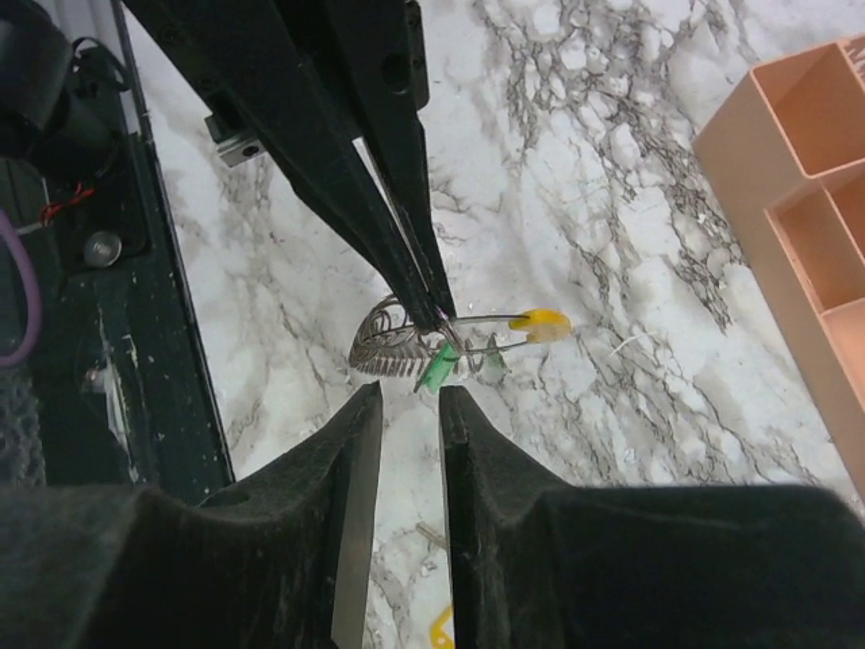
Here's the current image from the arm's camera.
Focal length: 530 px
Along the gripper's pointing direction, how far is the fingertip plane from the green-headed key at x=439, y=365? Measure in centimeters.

3.2 cm

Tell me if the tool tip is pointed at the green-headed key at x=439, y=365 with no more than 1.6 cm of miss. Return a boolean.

False

